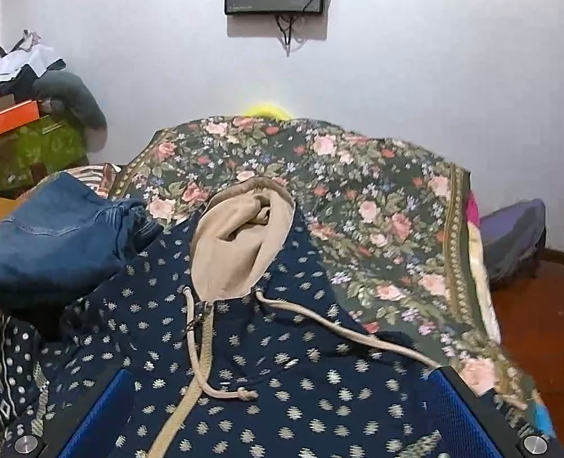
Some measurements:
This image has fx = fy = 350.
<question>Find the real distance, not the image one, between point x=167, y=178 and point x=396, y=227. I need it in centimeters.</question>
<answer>46.4</answer>
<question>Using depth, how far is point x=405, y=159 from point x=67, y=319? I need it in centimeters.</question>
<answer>68.9</answer>
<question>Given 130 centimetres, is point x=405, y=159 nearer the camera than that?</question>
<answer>yes</answer>
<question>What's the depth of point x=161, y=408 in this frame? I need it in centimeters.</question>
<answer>26.4</answer>
